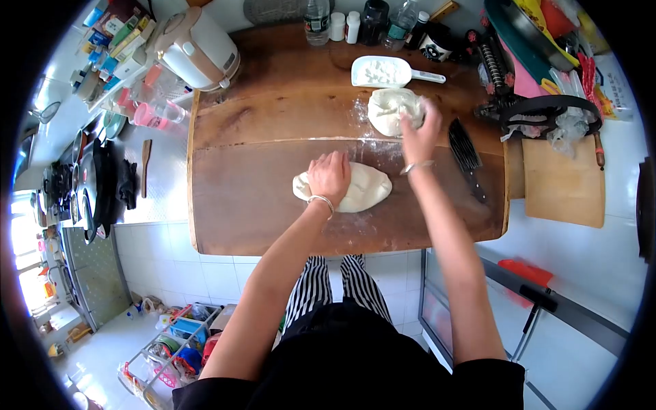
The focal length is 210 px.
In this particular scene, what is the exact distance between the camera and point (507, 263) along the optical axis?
602 millimetres

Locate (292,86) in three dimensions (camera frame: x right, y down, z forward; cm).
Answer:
(-10.5, -31.4, 46.1)

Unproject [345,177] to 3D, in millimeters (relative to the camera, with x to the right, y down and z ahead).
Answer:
(22, -67, 421)

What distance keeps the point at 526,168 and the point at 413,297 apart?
1.16 metres

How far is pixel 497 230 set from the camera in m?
0.53

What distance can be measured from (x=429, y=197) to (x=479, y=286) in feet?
0.58

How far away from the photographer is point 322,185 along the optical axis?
0.42 m

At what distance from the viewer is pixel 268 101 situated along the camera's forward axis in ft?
1.52

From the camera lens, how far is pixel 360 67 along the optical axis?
44.7 centimetres

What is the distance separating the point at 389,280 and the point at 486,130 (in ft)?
3.75

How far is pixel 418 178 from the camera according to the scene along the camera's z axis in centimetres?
35.2

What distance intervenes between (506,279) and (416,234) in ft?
1.52

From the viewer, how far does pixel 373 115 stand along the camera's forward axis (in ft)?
1.43

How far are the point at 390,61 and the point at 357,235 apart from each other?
0.46m

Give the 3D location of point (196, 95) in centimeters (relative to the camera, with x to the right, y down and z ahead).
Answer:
(-40.8, -33.8, 45.1)

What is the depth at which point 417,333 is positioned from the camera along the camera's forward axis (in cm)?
138.0

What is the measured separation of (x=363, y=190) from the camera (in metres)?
0.45

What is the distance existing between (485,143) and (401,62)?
1.163 feet
